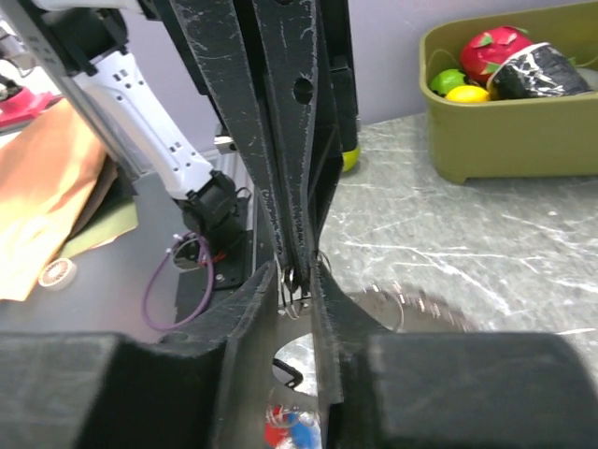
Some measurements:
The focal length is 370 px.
Prompt: What's nearer the camera in this picture, pixel <549, 92> or pixel <352, 332>? Format: JSON
Response: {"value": "pixel <352, 332>"}

Prompt: Can you estimate how far pixel <263, 319> is from pixel <352, 332>? In cm, please. Format: JSON
Response: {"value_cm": 4.6}

Prompt: Determine whether pixel <534, 218> is positioned at a distance of less than 40 cm from the camera. Format: JSON
Response: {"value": false}

Prompt: Would you say pixel <380, 38> or pixel <263, 319> is farther from the camera? Format: JSON
Response: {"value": "pixel <380, 38>"}

Prompt: Give the depth of pixel <333, 254> relative to the camera. In cm, please. Format: JSON
Response: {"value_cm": 58.8}

Prompt: Depth estimate for pixel <546, 216>, please. In cm, please. Format: JSON
Response: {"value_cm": 54.5}

Prompt: Any idea how far pixel <546, 216> is from pixel <380, 38>? In cm, please. Format: JSON
Response: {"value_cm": 43.1}

